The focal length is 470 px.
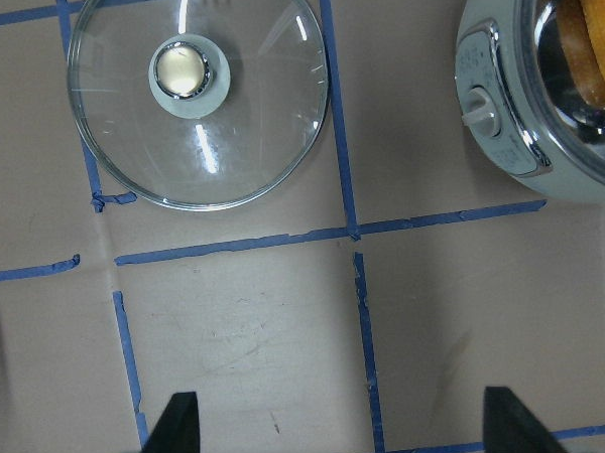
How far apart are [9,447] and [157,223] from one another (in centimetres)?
28.9

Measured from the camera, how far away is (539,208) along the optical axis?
43.9 cm

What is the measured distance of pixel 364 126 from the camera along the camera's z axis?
17.06 inches

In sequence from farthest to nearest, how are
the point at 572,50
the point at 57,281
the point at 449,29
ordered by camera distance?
the point at 57,281, the point at 449,29, the point at 572,50

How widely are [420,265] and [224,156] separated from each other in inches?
8.44

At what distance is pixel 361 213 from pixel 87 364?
0.31m

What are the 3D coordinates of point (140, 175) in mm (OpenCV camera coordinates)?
(-154, -48, 444)

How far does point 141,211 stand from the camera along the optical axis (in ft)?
1.47

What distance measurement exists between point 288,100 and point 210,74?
0.08 m

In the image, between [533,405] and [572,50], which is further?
[533,405]

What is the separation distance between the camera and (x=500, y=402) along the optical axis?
0.13 metres

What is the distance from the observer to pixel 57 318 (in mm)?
464

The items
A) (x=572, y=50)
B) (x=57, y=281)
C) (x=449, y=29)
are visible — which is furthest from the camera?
(x=57, y=281)

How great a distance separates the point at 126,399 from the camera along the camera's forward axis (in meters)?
0.47

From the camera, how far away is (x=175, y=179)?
444mm

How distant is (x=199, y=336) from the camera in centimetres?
46.3

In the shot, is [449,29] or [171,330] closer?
[449,29]

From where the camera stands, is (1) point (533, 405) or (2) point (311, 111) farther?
(1) point (533, 405)

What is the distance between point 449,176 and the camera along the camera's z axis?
0.44m

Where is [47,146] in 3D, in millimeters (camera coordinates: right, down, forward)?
(-241, -76, 442)

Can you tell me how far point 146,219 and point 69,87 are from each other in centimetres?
13.9

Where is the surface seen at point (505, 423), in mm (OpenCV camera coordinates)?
(56, 55, 129)

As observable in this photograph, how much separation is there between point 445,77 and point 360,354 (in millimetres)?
276
